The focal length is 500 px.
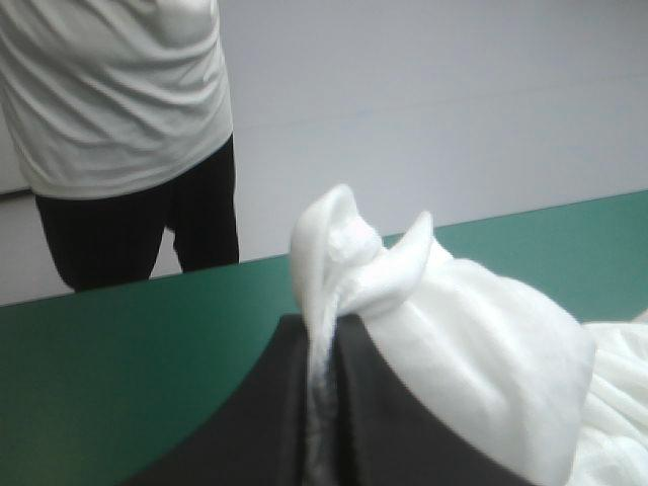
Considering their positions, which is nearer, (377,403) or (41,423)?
(377,403)

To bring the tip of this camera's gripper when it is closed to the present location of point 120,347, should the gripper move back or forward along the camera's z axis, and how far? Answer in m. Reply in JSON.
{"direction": "forward", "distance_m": 0.528}

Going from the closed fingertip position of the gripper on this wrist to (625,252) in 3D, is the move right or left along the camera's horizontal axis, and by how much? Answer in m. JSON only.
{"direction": "right", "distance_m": 0.442}

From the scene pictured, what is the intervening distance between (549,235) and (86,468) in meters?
0.683

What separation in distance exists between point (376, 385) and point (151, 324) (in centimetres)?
64.4

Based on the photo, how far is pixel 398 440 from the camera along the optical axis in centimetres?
6.8

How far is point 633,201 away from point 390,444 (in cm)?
89.7

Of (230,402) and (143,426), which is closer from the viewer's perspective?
(230,402)

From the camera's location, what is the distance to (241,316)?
2.226ft

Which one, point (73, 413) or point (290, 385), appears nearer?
point (290, 385)

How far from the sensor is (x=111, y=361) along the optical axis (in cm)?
63.3

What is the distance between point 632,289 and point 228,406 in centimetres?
75.4

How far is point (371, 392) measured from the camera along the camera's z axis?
3.23 inches

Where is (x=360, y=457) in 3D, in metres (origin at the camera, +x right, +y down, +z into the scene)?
(0.005, 0.031, 0.065)

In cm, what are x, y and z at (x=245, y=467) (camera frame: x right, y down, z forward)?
(-0.9, 3.0, 6.1)

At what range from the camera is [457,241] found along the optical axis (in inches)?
30.06

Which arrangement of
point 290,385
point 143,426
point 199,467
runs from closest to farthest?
point 199,467 < point 290,385 < point 143,426

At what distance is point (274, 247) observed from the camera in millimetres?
1724

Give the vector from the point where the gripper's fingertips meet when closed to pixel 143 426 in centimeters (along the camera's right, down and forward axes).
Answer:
(-20.2, 20.5, 45.2)

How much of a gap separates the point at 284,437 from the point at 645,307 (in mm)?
743

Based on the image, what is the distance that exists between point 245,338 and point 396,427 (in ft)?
1.985

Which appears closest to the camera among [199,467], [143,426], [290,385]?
[199,467]

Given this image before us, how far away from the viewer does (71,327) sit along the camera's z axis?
0.672m

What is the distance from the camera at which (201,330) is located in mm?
663

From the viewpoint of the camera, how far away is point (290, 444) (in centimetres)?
6.9

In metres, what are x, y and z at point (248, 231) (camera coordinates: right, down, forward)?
(-0.253, 0.047, 1.772)

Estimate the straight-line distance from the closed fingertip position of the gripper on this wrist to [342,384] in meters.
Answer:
0.029
